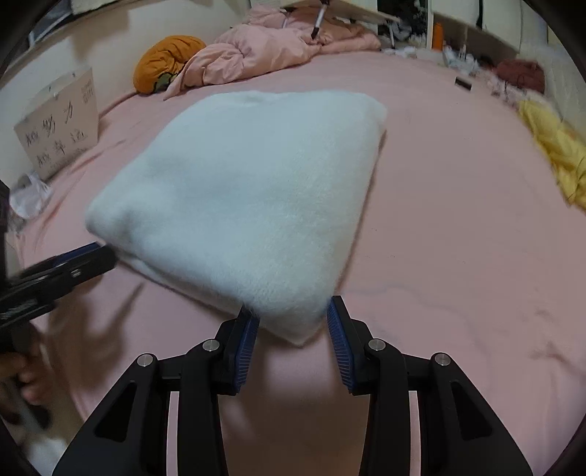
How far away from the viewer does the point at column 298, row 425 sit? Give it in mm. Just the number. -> 95
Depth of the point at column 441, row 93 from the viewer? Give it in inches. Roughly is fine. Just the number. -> 16
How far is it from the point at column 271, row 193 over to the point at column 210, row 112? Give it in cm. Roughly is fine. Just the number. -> 15
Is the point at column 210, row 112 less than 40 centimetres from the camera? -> Yes.
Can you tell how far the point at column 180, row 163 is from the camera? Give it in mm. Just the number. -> 155
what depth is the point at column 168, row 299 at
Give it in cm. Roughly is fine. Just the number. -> 14
